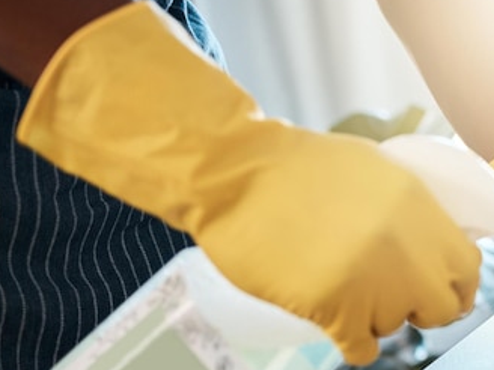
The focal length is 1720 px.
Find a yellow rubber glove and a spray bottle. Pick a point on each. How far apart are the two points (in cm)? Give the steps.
Yellow rubber glove: at (252, 182), depth ≈ 83.1 cm
Spray bottle: at (228, 357), depth ≈ 85.2 cm
Offset across the image ≈ 8.7 cm
Depth offset = 85.2 - 83.1 = 2.1 cm
Total distance = sqrt(offset across the image^2 + depth offset^2) = sqrt(8.7^2 + 2.1^2) = 8.9 cm
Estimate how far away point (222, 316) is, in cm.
86.5
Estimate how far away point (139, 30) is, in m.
0.815
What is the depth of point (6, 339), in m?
1.060
